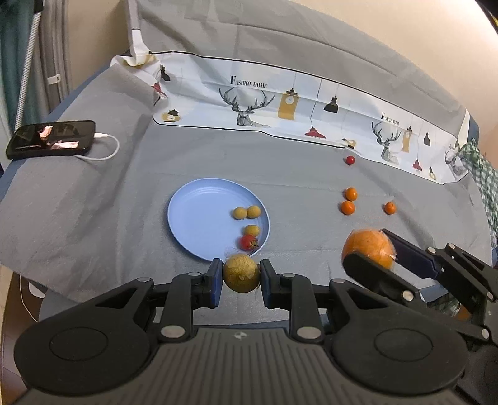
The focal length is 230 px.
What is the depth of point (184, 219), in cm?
42.4
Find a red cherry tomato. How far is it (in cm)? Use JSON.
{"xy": [248, 242], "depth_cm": 40.8}
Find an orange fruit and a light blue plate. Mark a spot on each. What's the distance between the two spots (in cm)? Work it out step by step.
Orange fruit: at (372, 244), depth ≈ 13.2 cm
Light blue plate: at (201, 221), depth ≈ 43.3 cm
Difference across the image ≈ 16.2 cm
Depth difference = 43.3 - 13.2 = 30.1 cm
Total distance = sqrt(difference across the image^2 + depth difference^2) = sqrt(16.2^2 + 30.1^2) = 34.2 cm
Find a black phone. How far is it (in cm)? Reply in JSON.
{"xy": [66, 138], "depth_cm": 26.5}
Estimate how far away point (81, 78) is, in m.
0.711
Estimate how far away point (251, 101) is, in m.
0.715
